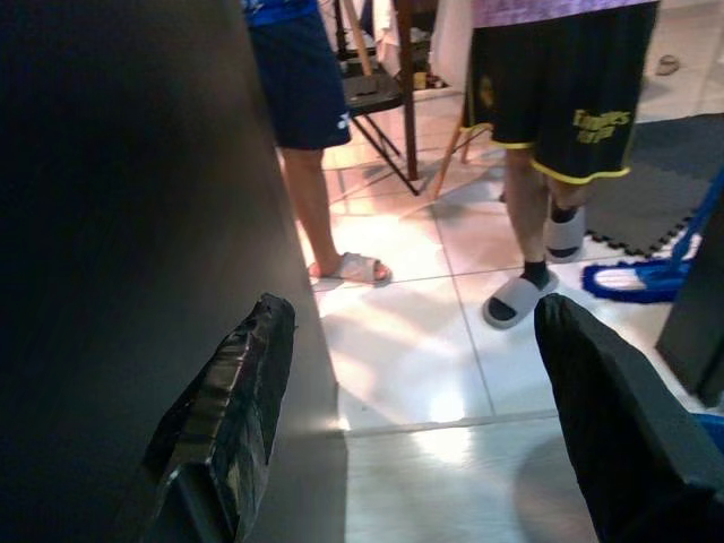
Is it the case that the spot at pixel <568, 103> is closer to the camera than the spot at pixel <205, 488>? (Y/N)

N

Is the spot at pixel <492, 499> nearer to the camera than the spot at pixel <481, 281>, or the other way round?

the spot at pixel <492, 499>

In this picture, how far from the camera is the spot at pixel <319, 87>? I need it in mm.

992 mm

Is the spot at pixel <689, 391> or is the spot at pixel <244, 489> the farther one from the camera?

the spot at pixel <689, 391>

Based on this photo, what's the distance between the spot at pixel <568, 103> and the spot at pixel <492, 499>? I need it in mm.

739 mm

